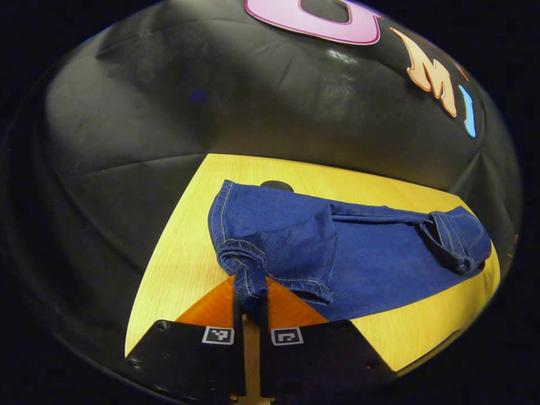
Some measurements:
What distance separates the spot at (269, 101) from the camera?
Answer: 29.3 centimetres
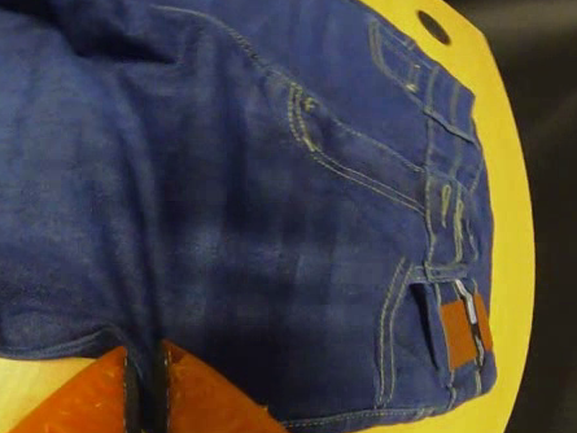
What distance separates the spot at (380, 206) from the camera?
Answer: 23.6 centimetres
